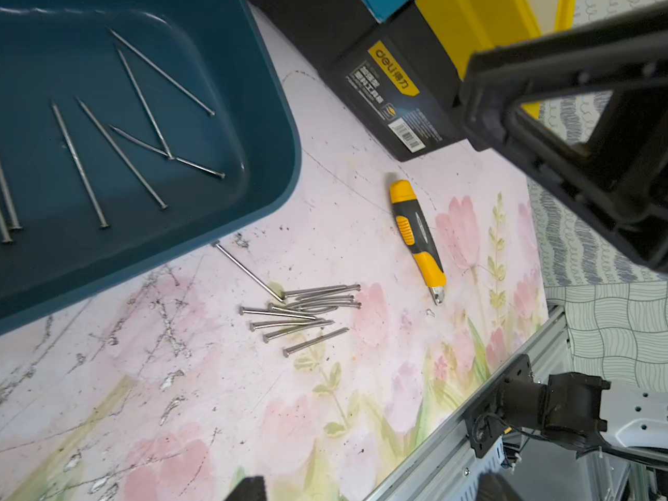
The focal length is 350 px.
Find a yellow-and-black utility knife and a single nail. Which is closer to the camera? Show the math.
Yellow-and-black utility knife: at (419, 236), depth ~ 40.7 cm
Single nail: at (247, 270), depth ~ 28.4 cm
Depths: 28.4 < 40.7
Answer: single nail
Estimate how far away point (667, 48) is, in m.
0.091
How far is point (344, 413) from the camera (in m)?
0.351
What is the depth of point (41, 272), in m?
0.201
